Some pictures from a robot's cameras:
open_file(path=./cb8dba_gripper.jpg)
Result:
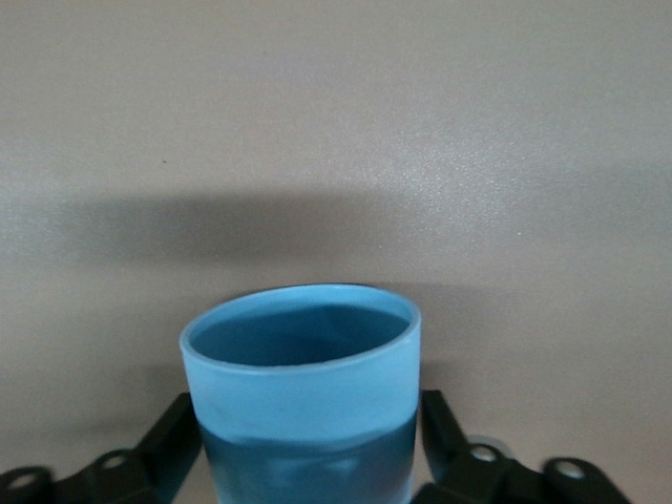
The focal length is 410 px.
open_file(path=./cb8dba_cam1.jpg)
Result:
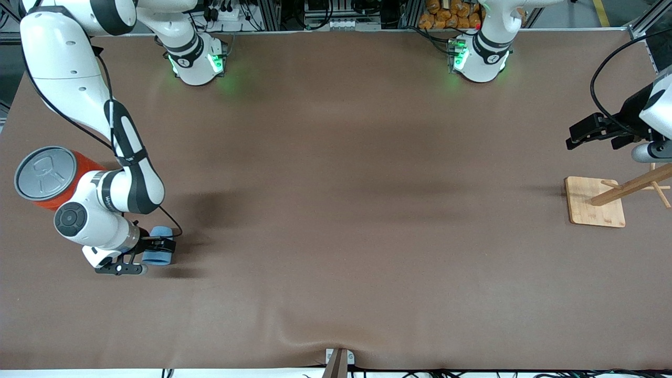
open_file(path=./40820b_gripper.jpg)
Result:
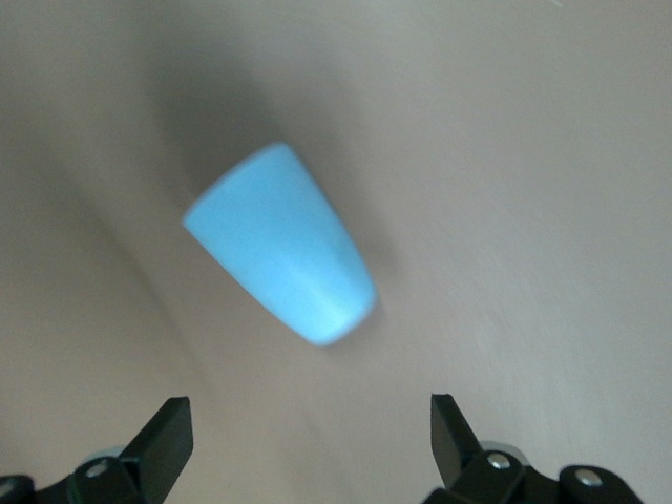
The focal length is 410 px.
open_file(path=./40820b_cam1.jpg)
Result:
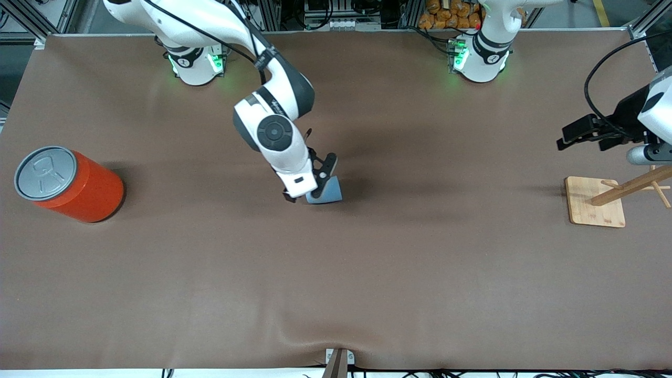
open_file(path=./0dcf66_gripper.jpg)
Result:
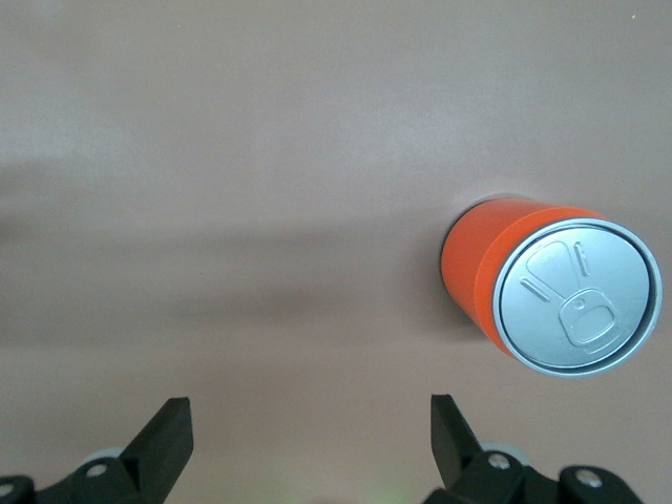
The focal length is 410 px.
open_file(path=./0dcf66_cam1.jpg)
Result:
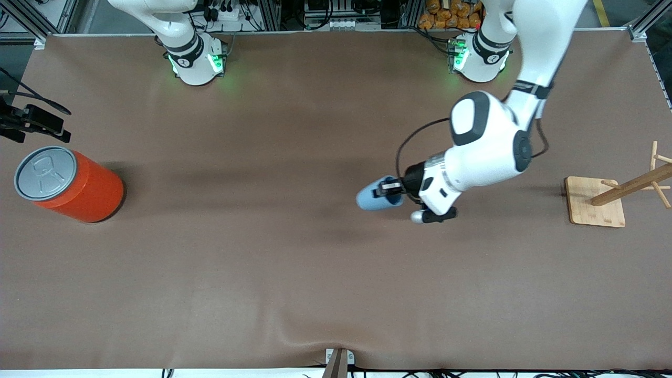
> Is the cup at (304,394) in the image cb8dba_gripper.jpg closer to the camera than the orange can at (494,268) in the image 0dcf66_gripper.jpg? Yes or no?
Yes
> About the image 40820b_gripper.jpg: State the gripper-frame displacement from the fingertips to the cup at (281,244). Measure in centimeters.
left: 1.8, up: 5.9 and forward: 5.3
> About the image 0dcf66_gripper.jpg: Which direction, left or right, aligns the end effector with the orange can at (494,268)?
right
